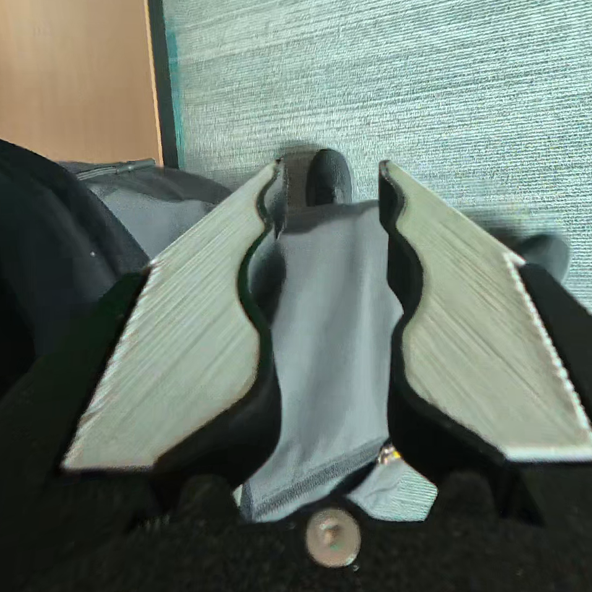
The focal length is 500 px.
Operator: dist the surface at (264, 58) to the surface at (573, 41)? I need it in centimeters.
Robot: The distance of the surface at (264, 58) from the surface at (573, 41) is about 63.9 cm.
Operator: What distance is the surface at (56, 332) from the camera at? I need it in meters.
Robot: From the viewpoint of this photo, the surface at (56, 332) is 0.217 m away.
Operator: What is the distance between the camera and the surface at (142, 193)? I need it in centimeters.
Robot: From the viewpoint of this photo, the surface at (142, 193) is 32.5 cm away.
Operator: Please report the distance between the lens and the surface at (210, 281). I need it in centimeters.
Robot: Along the camera's viewing axis, the surface at (210, 281) is 9.3 cm out.
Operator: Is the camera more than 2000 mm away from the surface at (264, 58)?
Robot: no
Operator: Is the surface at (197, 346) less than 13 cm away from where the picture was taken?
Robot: yes
